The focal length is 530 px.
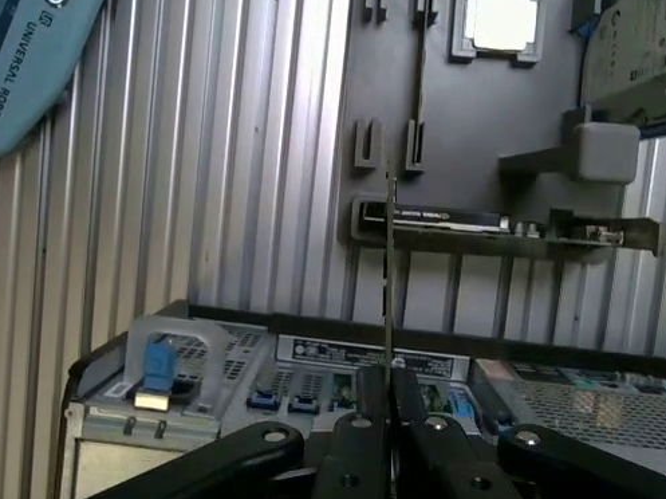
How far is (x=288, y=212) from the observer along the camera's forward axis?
400mm

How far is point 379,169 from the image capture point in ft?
1.272

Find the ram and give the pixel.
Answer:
(390, 264)

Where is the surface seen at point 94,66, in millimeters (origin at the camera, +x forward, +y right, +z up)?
(390, -179, 137)

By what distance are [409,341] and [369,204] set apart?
0.119 metres

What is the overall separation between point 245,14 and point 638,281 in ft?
1.191

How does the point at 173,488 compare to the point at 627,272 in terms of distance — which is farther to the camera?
the point at 627,272

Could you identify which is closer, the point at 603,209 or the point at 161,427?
the point at 161,427

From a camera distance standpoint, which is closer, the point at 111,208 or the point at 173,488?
the point at 173,488

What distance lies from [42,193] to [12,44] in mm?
109

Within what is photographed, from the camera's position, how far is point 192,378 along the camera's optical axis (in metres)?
0.278

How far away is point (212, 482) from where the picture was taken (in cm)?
9.0

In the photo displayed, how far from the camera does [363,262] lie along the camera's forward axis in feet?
1.325

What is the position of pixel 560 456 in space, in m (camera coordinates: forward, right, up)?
(0.095, 0.041, -0.037)

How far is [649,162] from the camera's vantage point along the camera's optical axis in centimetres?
39.5

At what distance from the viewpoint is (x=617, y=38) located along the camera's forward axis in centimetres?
32.8

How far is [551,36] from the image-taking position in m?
0.376

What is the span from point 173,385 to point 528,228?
0.730 feet
